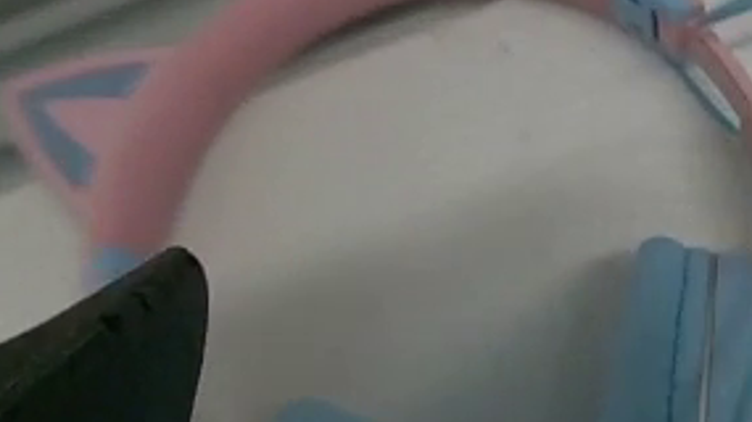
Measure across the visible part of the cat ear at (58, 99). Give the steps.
True span ≈ 3.1 cm
Edges: (20, 79), (116, 129)
Span in the image = sqrt((116 - 20)^2 + (129 - 79)^2) = 108 px
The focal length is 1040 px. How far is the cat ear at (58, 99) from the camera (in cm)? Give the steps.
Distance from the camera = focal length * true span / span in the image = 1040 * 3.1 / 108 = 29.9 cm
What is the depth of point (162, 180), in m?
0.280
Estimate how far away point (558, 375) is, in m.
0.264
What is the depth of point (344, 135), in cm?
28.5
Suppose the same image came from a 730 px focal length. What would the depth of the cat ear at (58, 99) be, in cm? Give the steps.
Distance from the camera = focal length * true span / span in the image = 730 * 3.1 / 108 = 21.0 cm
